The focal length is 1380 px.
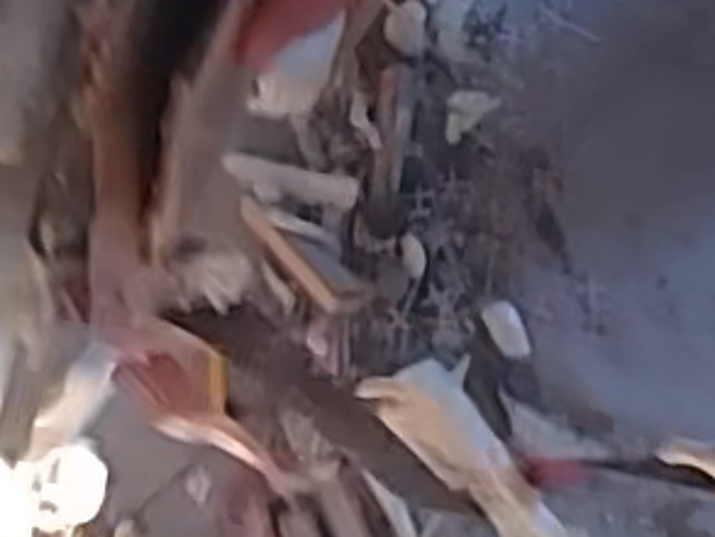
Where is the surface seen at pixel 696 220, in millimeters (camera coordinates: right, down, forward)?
(201, -28, 822)

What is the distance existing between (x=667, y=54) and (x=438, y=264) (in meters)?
0.20

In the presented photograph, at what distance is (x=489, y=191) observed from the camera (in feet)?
2.72

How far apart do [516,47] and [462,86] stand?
46 millimetres

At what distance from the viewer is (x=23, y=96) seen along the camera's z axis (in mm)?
398

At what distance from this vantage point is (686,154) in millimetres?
838

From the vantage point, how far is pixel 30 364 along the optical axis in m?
0.43

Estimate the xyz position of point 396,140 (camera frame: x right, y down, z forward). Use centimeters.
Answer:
(2.3, -7.5, 82.4)

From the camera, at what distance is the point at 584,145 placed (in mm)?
841

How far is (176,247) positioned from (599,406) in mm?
397

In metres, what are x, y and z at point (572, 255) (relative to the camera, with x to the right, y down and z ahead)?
(0.126, -0.007, 0.815)

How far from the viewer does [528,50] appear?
0.86m

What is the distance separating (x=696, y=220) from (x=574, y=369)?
11.8cm

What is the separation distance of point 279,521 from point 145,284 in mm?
309

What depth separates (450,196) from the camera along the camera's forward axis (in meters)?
0.82

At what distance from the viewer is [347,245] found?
803 mm

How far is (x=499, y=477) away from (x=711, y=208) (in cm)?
24.8

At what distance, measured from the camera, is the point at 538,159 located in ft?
2.75
